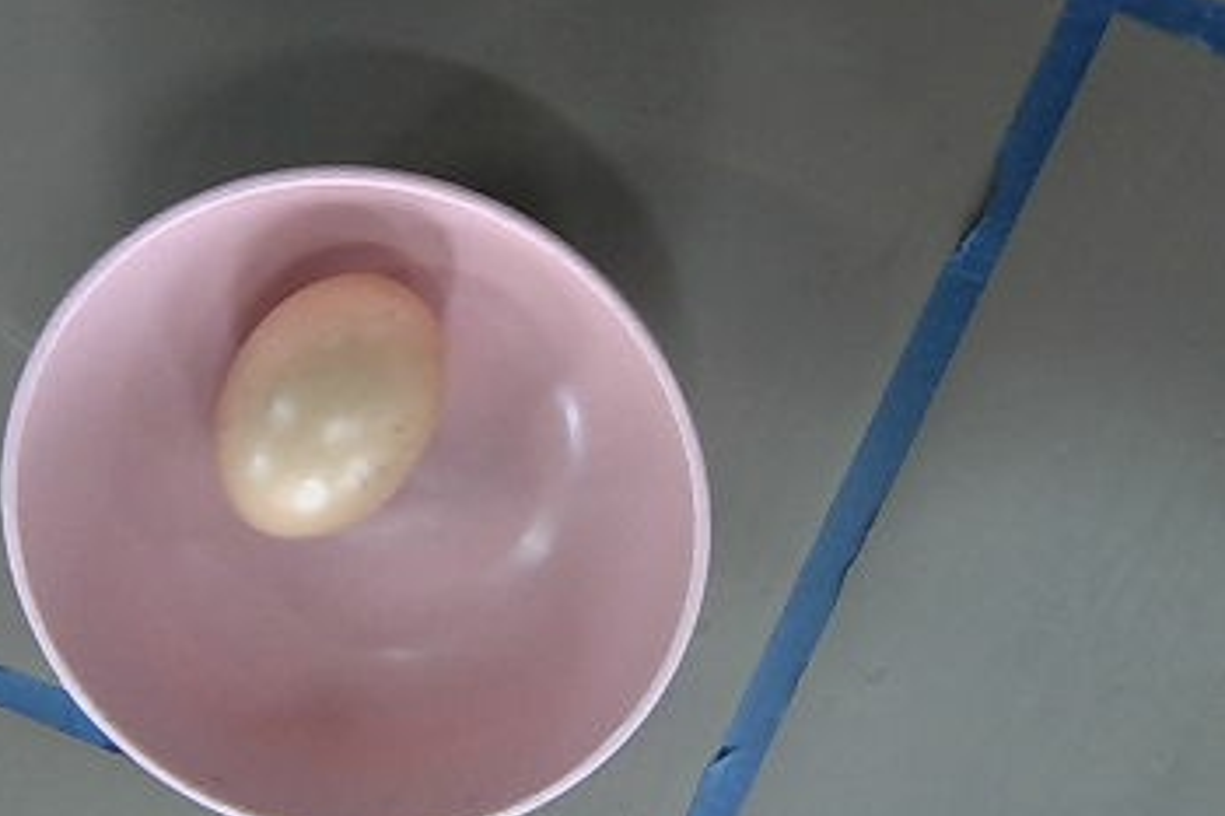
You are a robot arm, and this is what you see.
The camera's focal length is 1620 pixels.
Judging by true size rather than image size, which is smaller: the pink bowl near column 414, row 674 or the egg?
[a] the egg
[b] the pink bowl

a

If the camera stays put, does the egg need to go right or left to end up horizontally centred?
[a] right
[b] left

a

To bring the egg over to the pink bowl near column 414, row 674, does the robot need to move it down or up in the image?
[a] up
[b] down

b

